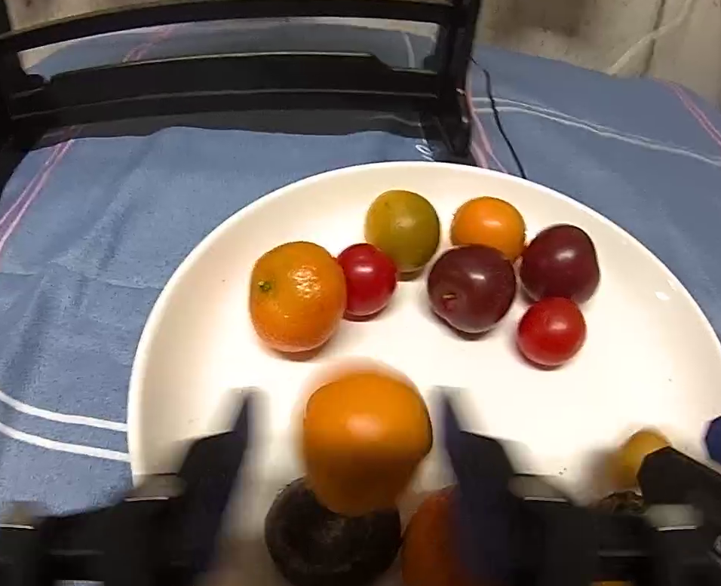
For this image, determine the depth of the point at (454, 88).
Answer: The point at (454, 88) sits about 27.5cm away.
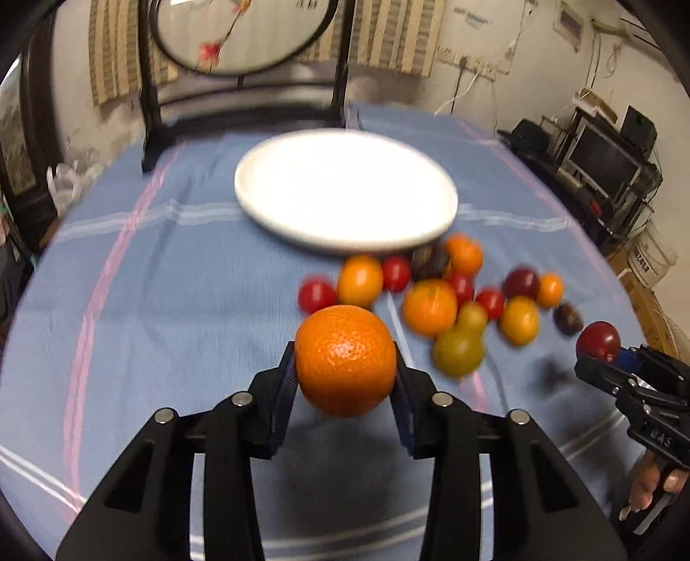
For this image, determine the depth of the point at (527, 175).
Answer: The point at (527, 175) sits about 43.8cm away.
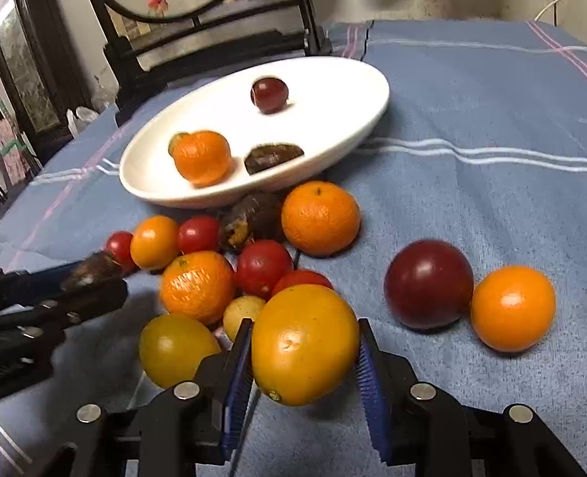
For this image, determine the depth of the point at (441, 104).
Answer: The point at (441, 104) sits about 27.5cm away.
